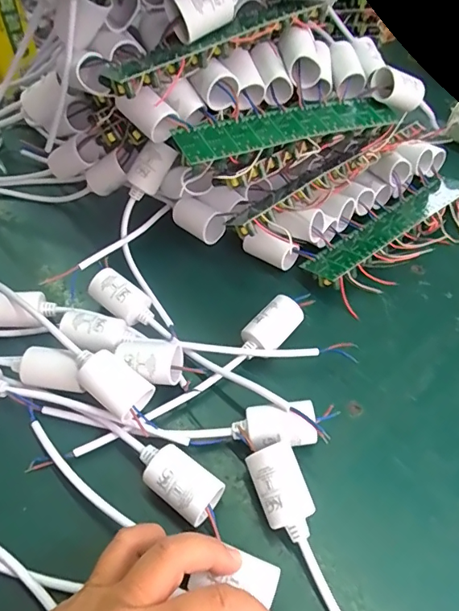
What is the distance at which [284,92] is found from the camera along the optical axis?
1.260 feet

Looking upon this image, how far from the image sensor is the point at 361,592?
0.868 ft

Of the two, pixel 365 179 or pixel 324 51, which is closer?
pixel 324 51

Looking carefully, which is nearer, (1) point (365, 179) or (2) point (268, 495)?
(2) point (268, 495)

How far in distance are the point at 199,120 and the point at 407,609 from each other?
13.69 inches

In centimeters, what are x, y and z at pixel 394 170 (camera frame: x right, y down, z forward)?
(15.2, -12.4, 43.4)

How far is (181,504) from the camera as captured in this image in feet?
0.89

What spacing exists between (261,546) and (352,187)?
30.0 cm

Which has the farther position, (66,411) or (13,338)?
(13,338)

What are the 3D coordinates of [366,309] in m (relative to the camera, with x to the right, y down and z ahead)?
(0.114, 0.003, 0.392)

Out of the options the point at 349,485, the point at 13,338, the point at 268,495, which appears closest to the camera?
the point at 268,495

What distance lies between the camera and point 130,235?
405mm

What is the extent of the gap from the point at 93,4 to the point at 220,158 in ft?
0.43

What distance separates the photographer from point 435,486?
0.985 ft

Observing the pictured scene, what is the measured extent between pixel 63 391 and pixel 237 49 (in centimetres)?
27.9

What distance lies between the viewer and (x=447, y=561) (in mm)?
274

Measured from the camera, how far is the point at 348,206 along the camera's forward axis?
0.43 m

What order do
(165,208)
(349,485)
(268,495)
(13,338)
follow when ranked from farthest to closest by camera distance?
(165,208) → (13,338) → (349,485) → (268,495)

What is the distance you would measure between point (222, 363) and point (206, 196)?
15.1cm

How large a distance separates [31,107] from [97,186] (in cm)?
8.1

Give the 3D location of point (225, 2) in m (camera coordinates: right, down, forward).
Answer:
(-0.003, -0.213, 0.332)

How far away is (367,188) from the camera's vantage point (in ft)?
1.41

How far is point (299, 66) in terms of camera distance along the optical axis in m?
0.37
